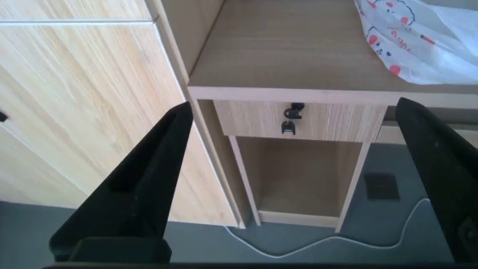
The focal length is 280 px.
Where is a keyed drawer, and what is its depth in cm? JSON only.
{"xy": [345, 123], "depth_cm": 49.3}
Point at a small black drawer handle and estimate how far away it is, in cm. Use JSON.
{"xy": [2, 117], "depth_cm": 55.0}
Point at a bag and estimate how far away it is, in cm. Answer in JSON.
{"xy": [448, 17], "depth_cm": 34.5}
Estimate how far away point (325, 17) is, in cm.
54.6
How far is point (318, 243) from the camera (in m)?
0.961
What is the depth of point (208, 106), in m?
0.523
